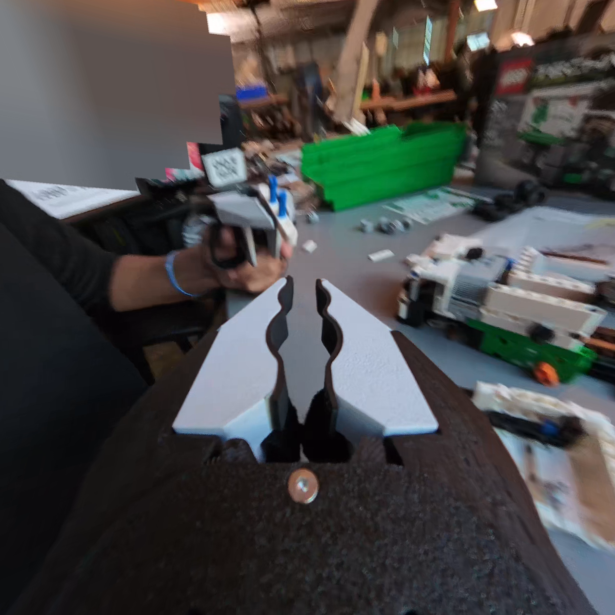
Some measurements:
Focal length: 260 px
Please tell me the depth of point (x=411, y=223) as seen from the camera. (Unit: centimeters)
40.0 cm

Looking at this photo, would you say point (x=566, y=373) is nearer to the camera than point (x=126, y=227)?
yes

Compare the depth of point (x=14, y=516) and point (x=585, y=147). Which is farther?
point (x=585, y=147)

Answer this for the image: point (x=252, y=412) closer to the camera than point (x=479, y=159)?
yes

